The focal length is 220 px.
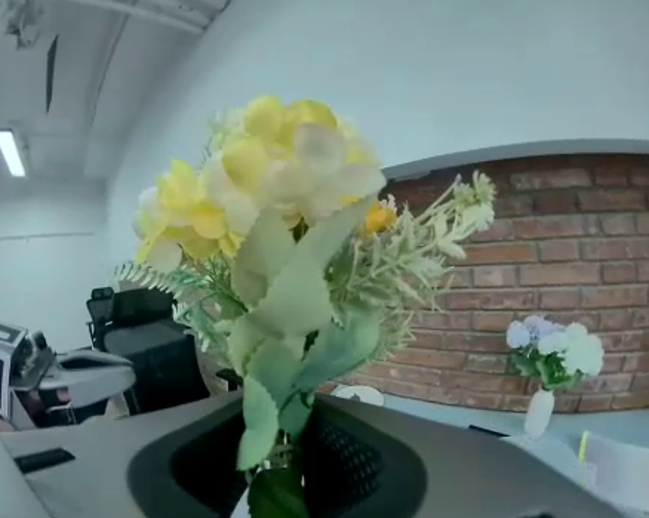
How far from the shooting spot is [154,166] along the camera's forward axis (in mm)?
1282

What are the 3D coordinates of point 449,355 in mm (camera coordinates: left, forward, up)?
(-360, 568, -264)

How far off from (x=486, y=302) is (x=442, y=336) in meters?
0.150

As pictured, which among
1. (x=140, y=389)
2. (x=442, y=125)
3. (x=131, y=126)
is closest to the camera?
(x=442, y=125)

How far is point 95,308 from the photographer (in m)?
1.864

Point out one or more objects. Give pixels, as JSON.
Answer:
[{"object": "flowers", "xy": [274, 210]}, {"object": "yellow-edged paper", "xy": [626, 472]}]

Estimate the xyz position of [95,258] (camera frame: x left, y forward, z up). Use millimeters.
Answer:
(3555, 2426, 86)

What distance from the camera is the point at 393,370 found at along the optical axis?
652 mm

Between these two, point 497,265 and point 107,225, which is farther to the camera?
point 107,225

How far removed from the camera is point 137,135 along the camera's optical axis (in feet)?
5.176

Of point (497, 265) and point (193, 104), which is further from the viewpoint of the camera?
point (193, 104)

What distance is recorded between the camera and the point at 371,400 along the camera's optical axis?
2.013 feet

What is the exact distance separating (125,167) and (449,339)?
3.161m

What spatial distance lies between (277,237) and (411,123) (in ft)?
1.800

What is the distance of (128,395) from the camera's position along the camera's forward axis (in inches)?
25.63

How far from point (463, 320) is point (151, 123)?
2274 mm

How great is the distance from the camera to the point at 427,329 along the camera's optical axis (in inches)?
23.75

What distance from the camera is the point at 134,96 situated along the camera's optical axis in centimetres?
151.6
